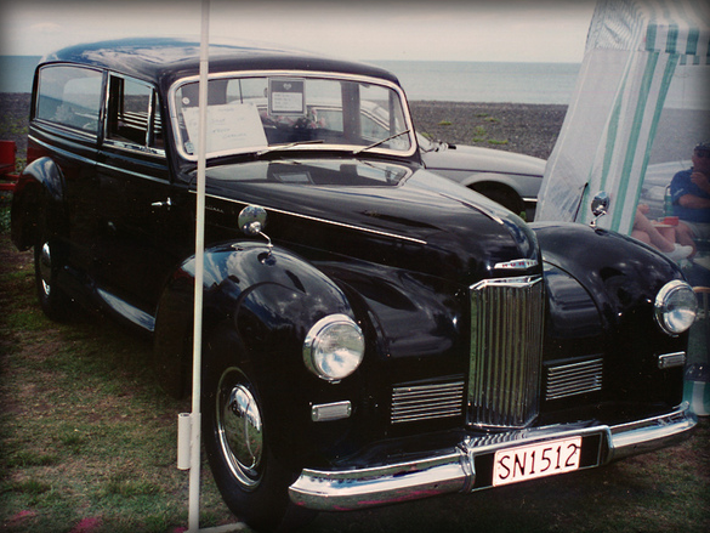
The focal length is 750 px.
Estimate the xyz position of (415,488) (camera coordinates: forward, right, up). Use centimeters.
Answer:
(251, 20, -74)

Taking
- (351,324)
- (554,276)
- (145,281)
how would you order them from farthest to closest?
(145,281)
(554,276)
(351,324)

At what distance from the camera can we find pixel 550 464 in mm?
2748

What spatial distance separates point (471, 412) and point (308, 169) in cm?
147

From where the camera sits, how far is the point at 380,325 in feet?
9.06

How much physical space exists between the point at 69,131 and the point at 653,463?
3.88 meters

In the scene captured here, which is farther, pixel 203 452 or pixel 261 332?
pixel 203 452

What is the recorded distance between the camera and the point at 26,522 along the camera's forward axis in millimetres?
2885

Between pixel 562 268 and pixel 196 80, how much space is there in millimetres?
2036

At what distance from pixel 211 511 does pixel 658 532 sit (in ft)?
5.86

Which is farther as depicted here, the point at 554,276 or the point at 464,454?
the point at 554,276

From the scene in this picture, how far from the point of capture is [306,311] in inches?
102

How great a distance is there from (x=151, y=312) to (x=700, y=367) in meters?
3.09

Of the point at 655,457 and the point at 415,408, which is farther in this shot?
the point at 655,457

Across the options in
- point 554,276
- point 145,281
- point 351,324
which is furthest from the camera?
point 145,281

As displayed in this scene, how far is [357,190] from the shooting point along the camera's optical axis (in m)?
3.38

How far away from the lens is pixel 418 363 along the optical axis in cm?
277

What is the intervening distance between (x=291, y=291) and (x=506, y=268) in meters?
0.83

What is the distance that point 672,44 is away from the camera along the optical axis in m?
4.56

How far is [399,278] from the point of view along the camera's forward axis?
9.87ft

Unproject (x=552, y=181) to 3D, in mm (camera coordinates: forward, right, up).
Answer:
(5799, 1529, 656)

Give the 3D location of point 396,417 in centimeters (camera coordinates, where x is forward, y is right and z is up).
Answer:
(273, 15, -55)

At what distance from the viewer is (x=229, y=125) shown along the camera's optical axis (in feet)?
12.1
